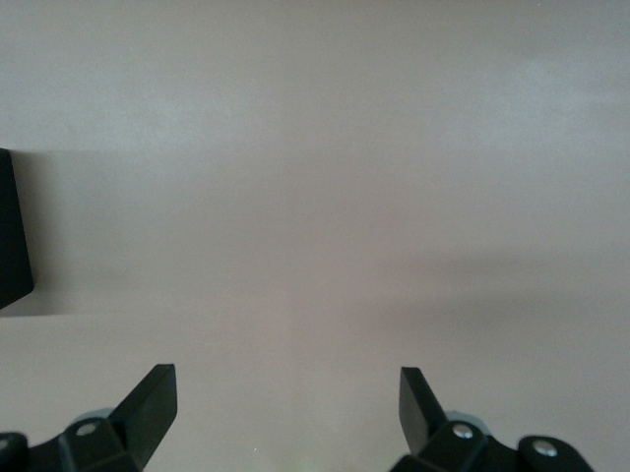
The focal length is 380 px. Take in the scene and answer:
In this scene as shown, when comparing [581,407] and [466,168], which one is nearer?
[466,168]

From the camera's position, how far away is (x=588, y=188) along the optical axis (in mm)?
576

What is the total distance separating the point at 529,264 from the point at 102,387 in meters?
0.719

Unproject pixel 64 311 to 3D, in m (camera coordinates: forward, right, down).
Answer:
(0.603, -0.404, 0.118)

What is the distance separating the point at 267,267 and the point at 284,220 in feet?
0.260

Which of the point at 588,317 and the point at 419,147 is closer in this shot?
the point at 419,147

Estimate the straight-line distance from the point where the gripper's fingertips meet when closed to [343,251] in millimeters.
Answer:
430

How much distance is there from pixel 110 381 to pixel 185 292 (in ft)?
0.664

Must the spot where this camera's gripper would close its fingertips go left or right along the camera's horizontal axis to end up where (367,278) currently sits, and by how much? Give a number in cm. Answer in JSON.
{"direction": "right", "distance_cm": 8.9}

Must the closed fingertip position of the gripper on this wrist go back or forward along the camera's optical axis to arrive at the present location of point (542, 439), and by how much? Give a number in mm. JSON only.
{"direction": "back", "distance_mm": 64}

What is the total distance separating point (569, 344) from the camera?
61.8cm

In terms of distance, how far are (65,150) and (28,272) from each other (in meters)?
0.200

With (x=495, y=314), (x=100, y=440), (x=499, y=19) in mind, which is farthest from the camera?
(x=495, y=314)

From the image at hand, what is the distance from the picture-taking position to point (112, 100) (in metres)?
0.550

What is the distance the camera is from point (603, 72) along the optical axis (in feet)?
1.797

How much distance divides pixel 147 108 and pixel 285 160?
0.216 m

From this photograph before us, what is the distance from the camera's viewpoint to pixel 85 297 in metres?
0.599

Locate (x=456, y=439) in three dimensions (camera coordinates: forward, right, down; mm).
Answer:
(101, 37, 54)

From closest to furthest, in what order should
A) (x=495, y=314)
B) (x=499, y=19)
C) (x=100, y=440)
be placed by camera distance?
(x=100, y=440) < (x=499, y=19) < (x=495, y=314)

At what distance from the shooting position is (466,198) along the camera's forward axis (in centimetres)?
57.7

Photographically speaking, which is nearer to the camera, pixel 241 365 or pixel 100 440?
pixel 100 440

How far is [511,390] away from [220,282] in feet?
1.681

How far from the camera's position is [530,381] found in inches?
24.71

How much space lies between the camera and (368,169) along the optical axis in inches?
22.40

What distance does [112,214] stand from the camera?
57.8 centimetres

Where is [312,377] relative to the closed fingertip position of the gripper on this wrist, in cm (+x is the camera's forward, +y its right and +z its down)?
(46.0, 0.3, 17.0)

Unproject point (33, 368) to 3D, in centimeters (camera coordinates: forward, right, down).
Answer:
(61.9, -46.5, 21.5)
